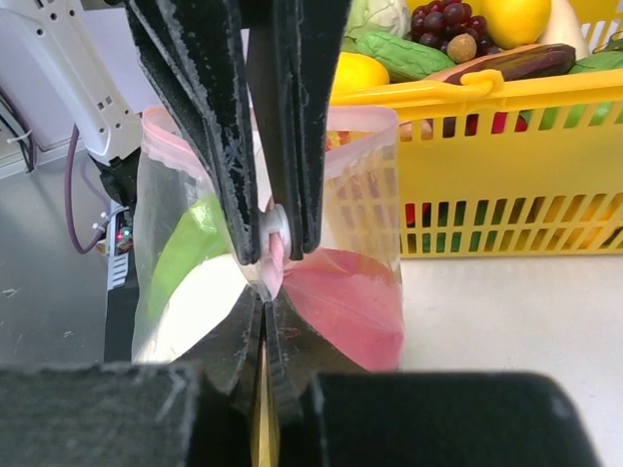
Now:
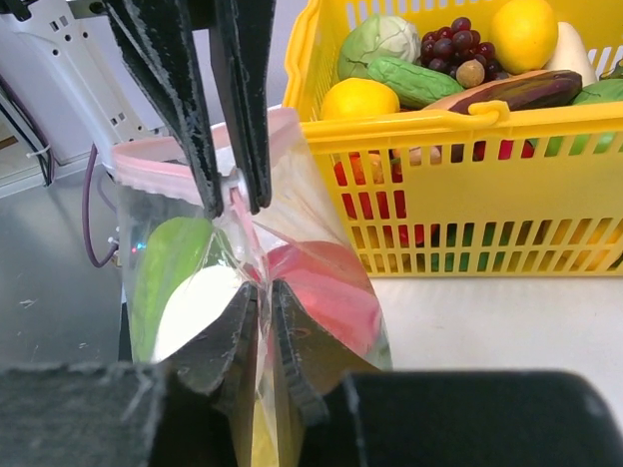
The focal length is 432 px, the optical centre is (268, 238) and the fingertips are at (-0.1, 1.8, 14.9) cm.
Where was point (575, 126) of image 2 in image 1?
[570, 96]
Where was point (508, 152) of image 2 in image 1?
[501, 125]
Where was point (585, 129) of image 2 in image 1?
[580, 99]
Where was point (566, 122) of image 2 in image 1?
[561, 91]
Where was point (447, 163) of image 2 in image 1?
[439, 138]
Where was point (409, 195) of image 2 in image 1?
[400, 172]
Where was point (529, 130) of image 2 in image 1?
[523, 101]
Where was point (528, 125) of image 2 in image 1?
[522, 95]
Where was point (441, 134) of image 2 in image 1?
[433, 106]
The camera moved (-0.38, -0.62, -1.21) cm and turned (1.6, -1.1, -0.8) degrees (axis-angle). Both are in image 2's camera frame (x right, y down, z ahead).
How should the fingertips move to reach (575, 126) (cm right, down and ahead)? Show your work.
Same point in image 1: (570, 96)
Lens distortion: small, but the point shifts too little to triangulate reliably
Depth by eye ≈ 27.7 cm
Right of the camera ≈ 19.9 cm
Down from the camera ≈ -7.3 cm
From the fingertips = (right, down, depth) - fingertips = (19.9, -7.3, 27.7) - (-0.1, 1.8, 14.9) = (20.0, -9.1, 12.8) cm
Between the fingers? no
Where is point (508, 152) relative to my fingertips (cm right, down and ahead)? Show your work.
Same point in image 1: (501, 125)
Lens distortion: small
Corrected for the turn = (501, 125) rotated by (-1.6, 1.1, 0.8) degrees = (512, 140)
Parallax in y = 140 - 152 = -12 px
Pixels from centre = 140 - 238 = -98 px
Depth = (focal length * move down - pixels from centre * move ahead) / parallax = (432 * (-0.62) - (-98) * (-1.21)) / (-12) = (-267.84 - 118.58) / (-12) = -386.42 / (-12) = 32.2 cm
Right of the camera ≈ 18.1 cm
Down from the camera ≈ -6.5 cm
From the fingertips = (right, down, depth) - fingertips = (18.1, -6.5, 32.2) - (-0.1, 1.8, 14.9) = (18.2, -8.3, 17.3) cm
Between the fingers? no
